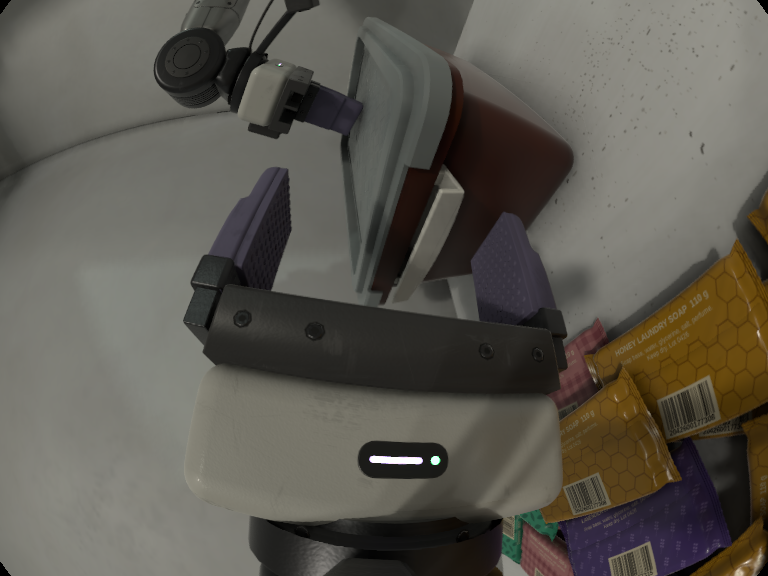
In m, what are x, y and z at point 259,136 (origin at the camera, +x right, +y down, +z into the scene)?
(-0.280, -0.341, 0.534)

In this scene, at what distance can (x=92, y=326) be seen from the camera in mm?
267

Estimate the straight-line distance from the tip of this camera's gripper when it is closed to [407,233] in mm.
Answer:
47

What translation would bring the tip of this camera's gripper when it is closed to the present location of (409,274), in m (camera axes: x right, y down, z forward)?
(0.013, 0.023, 0.056)

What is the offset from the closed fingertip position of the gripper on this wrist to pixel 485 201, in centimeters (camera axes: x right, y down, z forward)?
(6.6, -2.7, 5.3)

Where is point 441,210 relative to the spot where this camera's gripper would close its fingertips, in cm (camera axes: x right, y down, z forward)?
(2.5, -0.7, 1.0)

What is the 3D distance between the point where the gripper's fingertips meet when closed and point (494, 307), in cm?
6.1

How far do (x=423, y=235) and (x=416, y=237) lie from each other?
3.1 centimetres

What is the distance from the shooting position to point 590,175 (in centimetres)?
15.3

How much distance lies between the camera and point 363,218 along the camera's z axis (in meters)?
0.257

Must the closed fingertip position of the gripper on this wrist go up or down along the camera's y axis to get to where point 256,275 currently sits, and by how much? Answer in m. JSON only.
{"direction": "down", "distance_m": 0.028}

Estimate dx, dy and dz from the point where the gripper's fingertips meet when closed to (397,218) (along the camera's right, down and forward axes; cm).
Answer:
(0.4, -0.8, 3.3)

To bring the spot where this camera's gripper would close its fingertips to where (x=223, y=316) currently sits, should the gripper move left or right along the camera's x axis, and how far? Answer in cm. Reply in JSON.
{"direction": "left", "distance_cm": 4.2}

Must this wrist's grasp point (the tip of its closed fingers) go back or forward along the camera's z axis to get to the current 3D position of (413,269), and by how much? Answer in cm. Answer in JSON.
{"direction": "forward", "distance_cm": 5.3}

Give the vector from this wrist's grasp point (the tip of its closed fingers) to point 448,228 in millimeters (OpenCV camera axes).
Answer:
(32, -1, 27)

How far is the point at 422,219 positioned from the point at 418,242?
22 mm

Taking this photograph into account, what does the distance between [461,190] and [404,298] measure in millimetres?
103

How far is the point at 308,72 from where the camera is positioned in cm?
23.2

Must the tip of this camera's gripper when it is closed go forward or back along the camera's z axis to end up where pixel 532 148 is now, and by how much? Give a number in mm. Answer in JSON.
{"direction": "forward", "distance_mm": 19}

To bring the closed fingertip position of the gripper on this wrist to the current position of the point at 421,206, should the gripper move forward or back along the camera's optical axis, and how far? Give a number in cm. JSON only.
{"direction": "forward", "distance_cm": 2.7}
